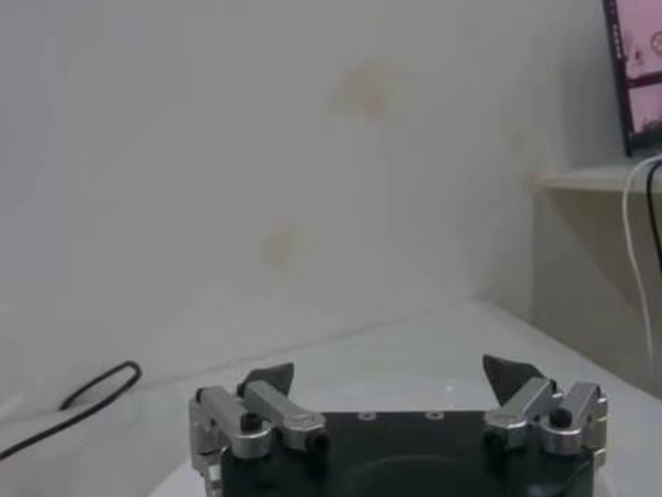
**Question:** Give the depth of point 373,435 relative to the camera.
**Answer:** 153 mm.

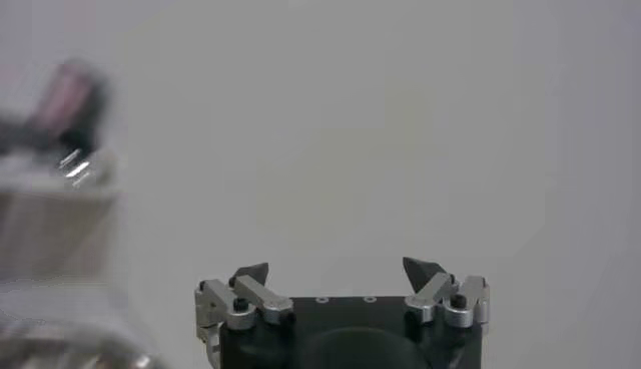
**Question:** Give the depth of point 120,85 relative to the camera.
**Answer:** 924 mm.

